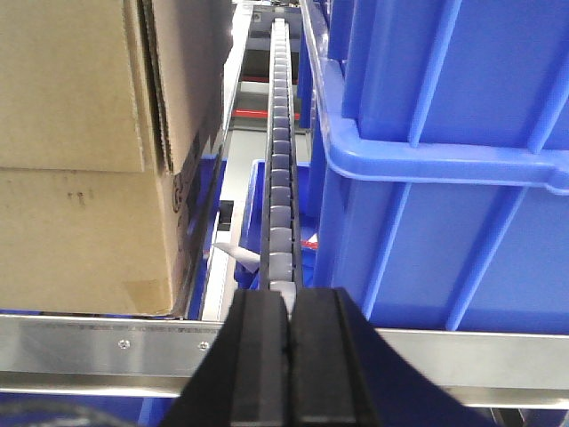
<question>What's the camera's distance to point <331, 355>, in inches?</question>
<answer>3.4 in or so.</answer>
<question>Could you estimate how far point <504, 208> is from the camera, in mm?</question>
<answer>Close to 270 mm.</answer>
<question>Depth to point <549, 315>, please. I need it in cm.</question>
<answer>33.2 cm.</answer>
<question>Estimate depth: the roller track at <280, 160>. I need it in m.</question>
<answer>The depth is 0.581 m.</answer>
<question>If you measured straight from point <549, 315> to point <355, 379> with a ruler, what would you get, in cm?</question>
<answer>32.2 cm or so.</answer>
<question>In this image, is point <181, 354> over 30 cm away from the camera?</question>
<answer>Yes.</answer>
